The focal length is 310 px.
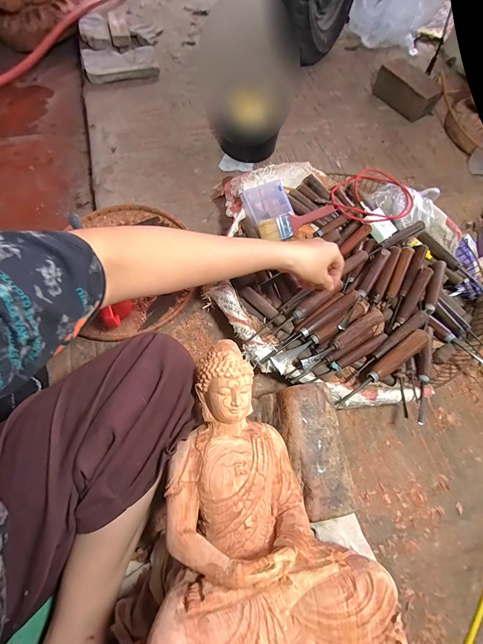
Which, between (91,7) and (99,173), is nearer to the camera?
(99,173)

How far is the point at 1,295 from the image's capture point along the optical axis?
0.179 metres

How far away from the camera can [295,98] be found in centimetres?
91.2

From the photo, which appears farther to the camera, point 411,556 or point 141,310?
point 141,310

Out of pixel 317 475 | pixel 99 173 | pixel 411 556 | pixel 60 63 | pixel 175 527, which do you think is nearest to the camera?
pixel 175 527

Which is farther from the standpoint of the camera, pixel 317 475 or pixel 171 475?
pixel 317 475

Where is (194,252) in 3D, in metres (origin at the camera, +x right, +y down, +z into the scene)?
(-0.049, -0.071, 0.315)

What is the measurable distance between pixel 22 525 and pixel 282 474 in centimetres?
27.8

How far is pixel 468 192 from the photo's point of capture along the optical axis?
798mm

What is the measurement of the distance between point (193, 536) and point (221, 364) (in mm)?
170

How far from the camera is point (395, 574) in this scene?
427 mm

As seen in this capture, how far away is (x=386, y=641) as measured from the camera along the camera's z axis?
0.830ft

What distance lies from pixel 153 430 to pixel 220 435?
75 mm

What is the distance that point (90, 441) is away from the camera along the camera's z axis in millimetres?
312

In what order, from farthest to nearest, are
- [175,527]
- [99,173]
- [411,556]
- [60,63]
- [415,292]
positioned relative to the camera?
[60,63] > [99,173] > [415,292] > [411,556] > [175,527]

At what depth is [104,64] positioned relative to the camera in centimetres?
91.6

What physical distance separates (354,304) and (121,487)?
418 mm

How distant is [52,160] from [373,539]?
1.092 meters

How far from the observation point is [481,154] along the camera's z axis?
805mm

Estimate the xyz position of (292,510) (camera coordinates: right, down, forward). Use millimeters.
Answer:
(56, 207, 337)

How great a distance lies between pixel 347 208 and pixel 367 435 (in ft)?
1.408

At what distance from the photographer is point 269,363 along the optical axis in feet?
1.581

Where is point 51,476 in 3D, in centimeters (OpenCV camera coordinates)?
(-19.5, 15.9, 31.5)
